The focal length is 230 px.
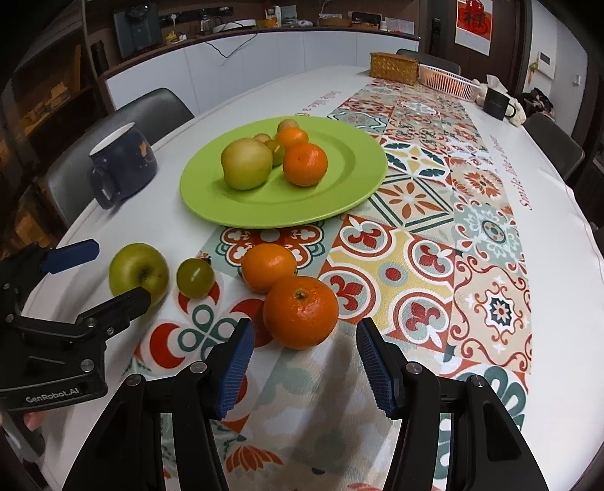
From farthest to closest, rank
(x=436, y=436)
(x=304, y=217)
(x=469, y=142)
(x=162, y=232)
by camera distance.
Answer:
1. (x=469, y=142)
2. (x=162, y=232)
3. (x=304, y=217)
4. (x=436, y=436)

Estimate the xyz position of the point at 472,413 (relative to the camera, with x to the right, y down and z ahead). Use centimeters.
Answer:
(5.3, 4.9, 4.8)

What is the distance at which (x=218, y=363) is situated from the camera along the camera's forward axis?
0.080 metres

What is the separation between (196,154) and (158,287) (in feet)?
0.601

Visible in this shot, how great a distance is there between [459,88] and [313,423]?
0.927 meters

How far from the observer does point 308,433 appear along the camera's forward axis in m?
0.103

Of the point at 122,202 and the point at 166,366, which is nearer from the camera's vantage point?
the point at 166,366

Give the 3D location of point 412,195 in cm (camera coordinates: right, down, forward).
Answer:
(10.6, -6.5, 20.8)

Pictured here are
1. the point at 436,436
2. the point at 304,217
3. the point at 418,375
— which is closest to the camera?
the point at 436,436

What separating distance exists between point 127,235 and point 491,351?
1.156ft

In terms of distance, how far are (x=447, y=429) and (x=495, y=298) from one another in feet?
0.353

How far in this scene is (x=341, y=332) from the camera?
0.137 metres

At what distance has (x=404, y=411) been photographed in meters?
0.063

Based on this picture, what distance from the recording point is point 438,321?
0.135 metres

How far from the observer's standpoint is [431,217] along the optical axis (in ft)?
0.624

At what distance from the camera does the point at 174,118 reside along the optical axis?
39.6 cm

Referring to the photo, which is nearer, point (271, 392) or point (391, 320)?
point (271, 392)

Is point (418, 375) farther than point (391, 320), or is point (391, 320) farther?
point (391, 320)

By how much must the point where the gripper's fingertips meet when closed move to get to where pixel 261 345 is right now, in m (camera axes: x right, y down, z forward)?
(-0.028, 0.016, 0.006)

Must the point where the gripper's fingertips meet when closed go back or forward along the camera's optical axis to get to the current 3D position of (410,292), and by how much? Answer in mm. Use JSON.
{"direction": "forward", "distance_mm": 20}

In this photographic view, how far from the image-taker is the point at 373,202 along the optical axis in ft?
0.666

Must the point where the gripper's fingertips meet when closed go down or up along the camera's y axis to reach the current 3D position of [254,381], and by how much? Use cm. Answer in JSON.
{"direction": "down", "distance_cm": 3.5}

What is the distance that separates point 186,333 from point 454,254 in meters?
0.215

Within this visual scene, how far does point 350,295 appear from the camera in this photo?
0.152 meters

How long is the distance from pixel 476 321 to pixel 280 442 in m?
0.153

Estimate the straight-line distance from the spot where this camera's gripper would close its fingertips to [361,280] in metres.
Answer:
0.052

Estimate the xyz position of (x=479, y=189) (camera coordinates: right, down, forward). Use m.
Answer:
(0.213, -0.087, 0.217)
